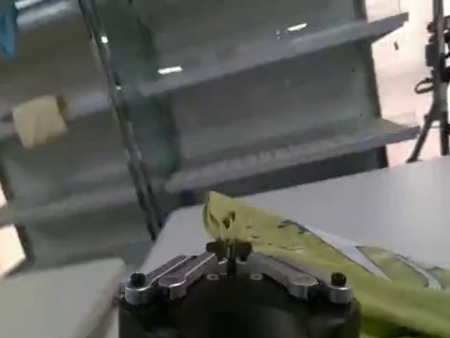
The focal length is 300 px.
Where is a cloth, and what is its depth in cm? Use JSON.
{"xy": [39, 119], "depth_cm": 111.9}
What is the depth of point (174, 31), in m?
1.373
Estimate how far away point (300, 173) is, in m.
1.413
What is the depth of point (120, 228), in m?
1.595
